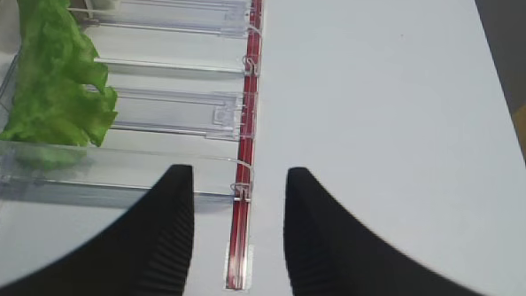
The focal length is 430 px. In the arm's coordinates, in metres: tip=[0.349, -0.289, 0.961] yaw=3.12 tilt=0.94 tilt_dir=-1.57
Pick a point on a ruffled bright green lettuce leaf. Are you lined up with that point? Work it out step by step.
Ruffled bright green lettuce leaf: pixel (55, 73)
Where the gripper would land if it went straight down: (250, 286)
Gap right in the picture: about -0.114 m
Gap up in the picture: about 0.106 m
Picture right, in the arm's axes = (cos(yaw), sin(yaw)) = (cos(3.12), sin(3.12)) = (-1.000, 0.022)
Picture up, in the arm's axes = (-sin(yaw), cos(yaw)) = (-0.022, -1.000)
Move = gap right * picture right + gap up * picture up = -0.114 * (-1.000, 0.022) + 0.106 * (-0.022, -1.000) = (0.112, -0.109) m
New position = tip + move = (0.349, -0.289) + (0.112, -0.109) = (0.461, -0.398) m
Distance to move = sqrt(0.112^2 + (-0.109)^2) = 0.156 m
Lined up (within 0.02 m)? 0.156 >= 0.02, so no
